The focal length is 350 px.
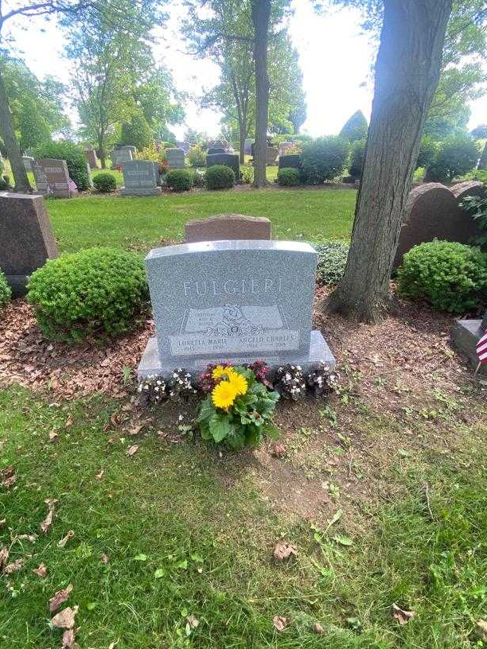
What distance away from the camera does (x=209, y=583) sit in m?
2.00

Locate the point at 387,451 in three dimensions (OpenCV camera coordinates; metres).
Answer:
(1.14, 1.01, 2.81)

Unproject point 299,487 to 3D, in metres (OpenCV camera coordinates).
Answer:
(0.40, 1.18, 2.54)

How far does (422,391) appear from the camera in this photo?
11.1ft

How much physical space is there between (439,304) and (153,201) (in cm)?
1152

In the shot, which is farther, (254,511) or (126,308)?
(126,308)

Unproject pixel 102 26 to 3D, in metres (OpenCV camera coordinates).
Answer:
(-5.70, -12.01, 14.49)

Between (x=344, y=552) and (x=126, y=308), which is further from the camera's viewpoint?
(x=126, y=308)

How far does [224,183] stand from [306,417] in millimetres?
14733

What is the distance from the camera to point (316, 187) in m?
16.5

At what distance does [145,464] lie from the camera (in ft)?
8.88

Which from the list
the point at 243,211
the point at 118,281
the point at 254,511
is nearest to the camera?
the point at 254,511

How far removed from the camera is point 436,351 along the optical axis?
12.9 ft

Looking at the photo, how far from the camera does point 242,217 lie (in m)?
4.48

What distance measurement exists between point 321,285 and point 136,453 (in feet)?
12.0

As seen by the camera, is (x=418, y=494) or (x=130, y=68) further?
(x=130, y=68)

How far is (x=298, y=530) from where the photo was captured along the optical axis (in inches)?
89.5

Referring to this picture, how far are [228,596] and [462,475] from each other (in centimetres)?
186

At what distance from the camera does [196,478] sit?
2589 millimetres

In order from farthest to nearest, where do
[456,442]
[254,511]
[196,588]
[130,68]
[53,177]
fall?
[130,68] > [53,177] > [456,442] > [254,511] > [196,588]

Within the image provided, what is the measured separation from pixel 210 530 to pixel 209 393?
1009mm

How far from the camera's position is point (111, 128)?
45.7 metres

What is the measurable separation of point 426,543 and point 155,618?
5.40ft
